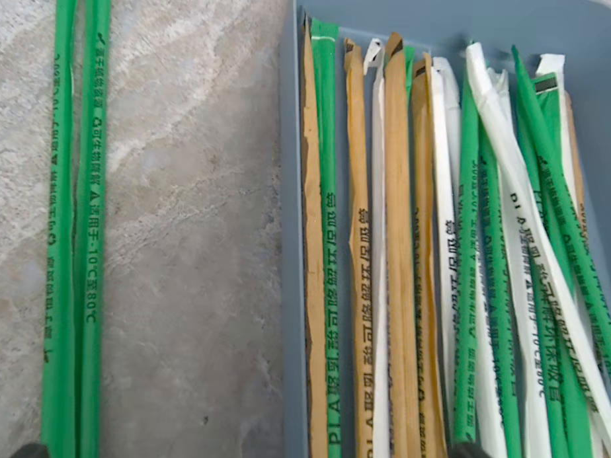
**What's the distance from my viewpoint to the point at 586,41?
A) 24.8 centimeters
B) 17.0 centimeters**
A

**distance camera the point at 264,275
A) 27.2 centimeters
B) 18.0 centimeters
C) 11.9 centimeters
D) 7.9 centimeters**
B

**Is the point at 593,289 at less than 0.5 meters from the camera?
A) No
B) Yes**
B

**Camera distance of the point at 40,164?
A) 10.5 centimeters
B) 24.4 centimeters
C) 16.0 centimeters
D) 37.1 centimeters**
C

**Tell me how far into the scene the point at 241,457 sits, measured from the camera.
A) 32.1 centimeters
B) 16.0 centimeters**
B

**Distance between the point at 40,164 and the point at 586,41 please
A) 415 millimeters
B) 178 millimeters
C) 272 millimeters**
C

